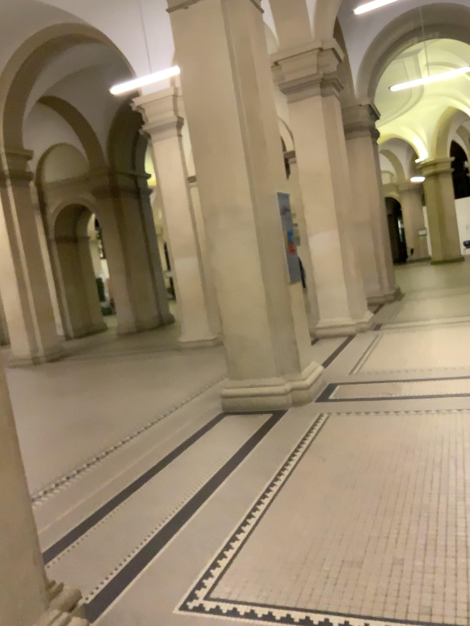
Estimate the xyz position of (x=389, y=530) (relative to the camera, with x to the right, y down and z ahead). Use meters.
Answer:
(0.77, 1.12, 2.62)

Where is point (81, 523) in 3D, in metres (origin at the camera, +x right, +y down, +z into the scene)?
(-0.93, 1.32, 3.20)

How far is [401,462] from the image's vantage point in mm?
3400

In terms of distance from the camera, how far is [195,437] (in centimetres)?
463

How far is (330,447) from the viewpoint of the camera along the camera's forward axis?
3.83 metres

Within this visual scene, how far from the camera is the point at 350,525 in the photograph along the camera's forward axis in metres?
2.73

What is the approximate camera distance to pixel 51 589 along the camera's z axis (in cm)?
211

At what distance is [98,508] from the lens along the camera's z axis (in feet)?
11.2

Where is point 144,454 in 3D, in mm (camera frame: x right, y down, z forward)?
(-751, 1250, 4414)

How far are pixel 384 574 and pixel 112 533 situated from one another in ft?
5.12

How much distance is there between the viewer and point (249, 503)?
3.14 meters

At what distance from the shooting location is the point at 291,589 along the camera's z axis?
2.27 m

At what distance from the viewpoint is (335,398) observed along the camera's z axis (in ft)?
16.4

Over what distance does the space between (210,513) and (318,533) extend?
0.70m

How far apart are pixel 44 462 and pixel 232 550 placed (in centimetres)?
248
